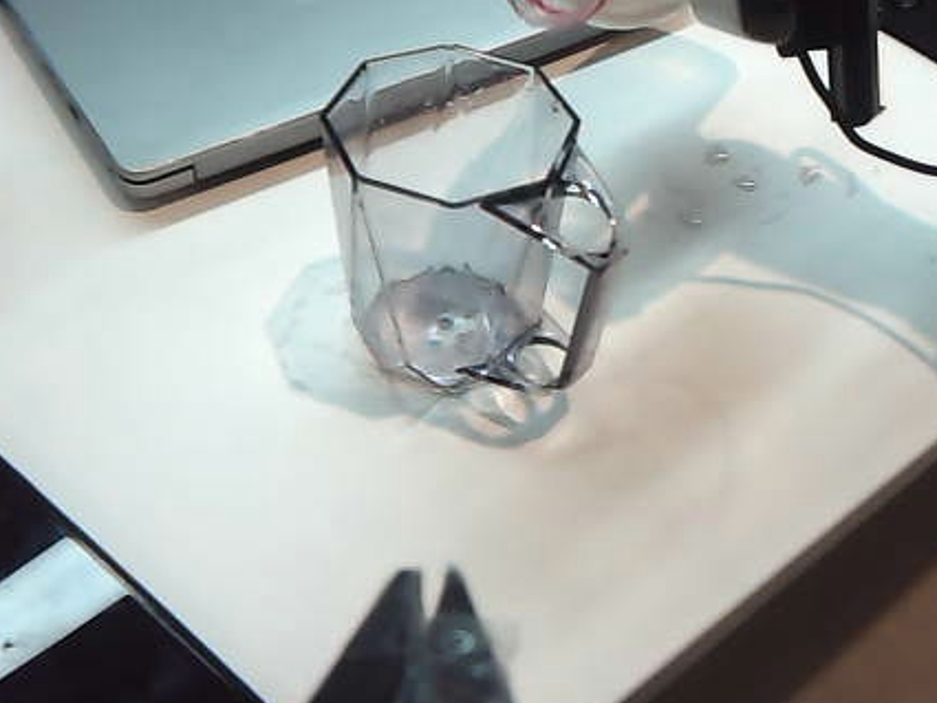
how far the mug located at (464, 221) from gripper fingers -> about 0.201 meters
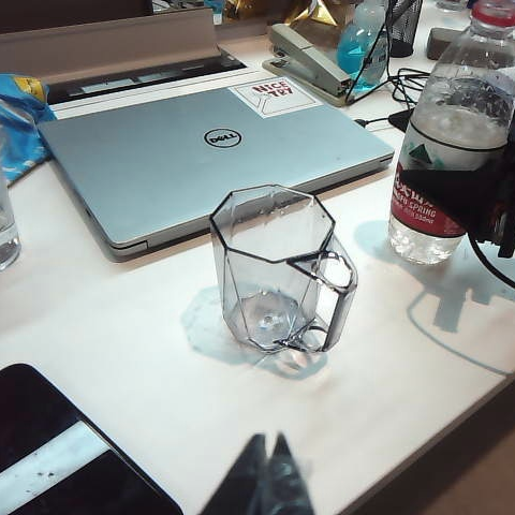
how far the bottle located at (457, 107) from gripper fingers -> about 0.304 meters
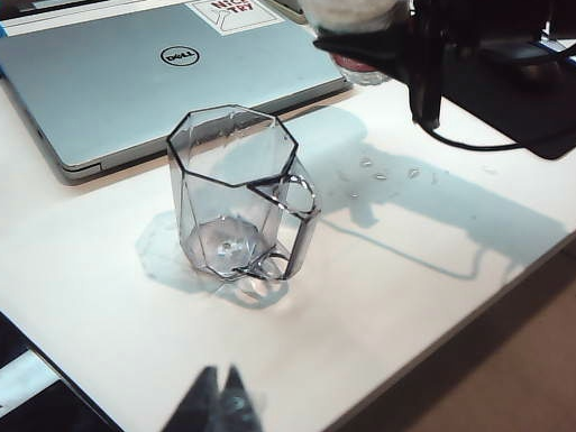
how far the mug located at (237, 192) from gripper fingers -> about 0.201 meters
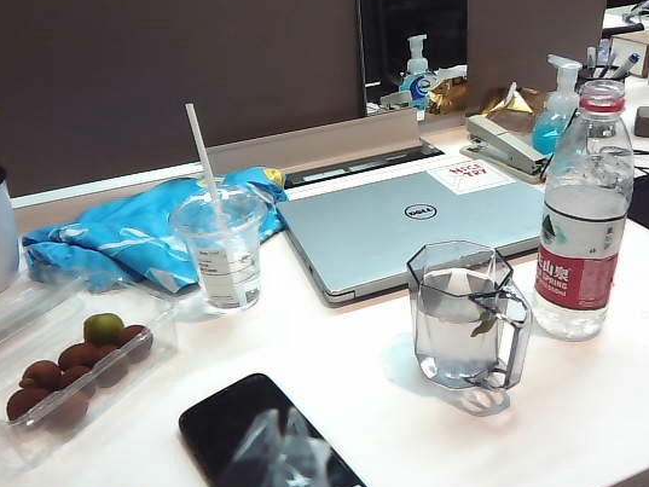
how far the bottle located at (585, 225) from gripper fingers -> about 0.407 meters
